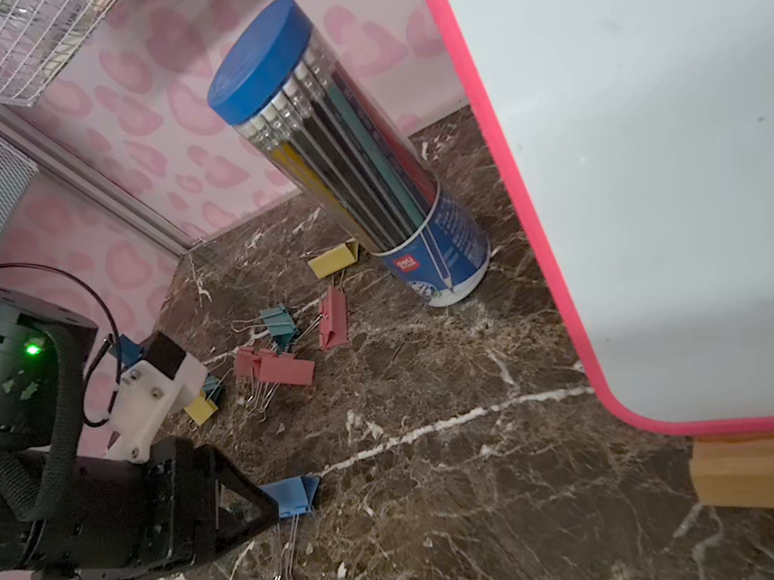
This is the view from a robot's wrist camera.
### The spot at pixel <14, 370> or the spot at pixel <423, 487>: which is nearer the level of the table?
the spot at pixel <423, 487>

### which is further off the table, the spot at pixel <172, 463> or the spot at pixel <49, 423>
the spot at pixel <49, 423>

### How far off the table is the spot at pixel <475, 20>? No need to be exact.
20 cm

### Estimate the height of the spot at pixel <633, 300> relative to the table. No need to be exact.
11 cm

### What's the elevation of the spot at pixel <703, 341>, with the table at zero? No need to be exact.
9 cm

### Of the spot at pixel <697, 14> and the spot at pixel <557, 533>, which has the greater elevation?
the spot at pixel <697, 14>

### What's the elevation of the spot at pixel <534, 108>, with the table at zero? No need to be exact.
17 cm

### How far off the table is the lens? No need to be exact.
27 cm

